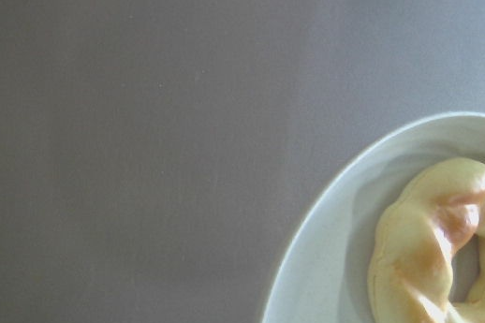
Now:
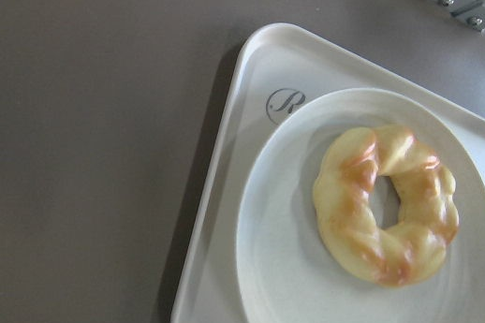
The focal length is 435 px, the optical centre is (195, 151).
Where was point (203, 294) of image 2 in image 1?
out of view
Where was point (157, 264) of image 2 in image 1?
out of view
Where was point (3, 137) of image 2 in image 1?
out of view
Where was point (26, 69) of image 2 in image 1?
out of view
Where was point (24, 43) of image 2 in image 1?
out of view
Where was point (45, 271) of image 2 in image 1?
out of view
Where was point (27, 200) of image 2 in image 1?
out of view
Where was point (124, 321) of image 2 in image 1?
out of view
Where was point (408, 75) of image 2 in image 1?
out of view
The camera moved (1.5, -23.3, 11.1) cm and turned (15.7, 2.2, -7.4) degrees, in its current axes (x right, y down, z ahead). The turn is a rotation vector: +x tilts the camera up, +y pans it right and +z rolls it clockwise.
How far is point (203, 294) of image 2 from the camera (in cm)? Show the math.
Match in image 1: out of view, so can't triangulate
Depth ≈ 23.9 cm
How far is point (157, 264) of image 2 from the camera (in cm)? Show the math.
Match in image 1: out of view, so can't triangulate
Depth ≈ 23.5 cm
